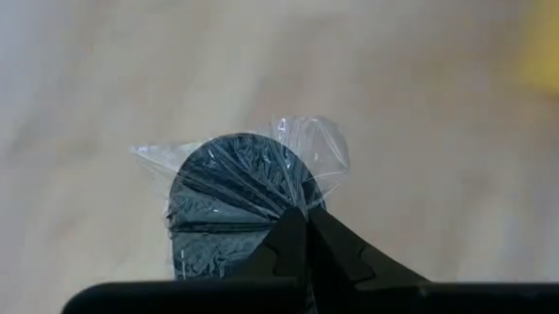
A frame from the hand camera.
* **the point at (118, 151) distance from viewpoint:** 26 centimetres
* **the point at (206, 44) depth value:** 26 centimetres
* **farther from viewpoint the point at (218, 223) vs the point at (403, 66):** the point at (403, 66)
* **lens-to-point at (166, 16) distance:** 27 centimetres
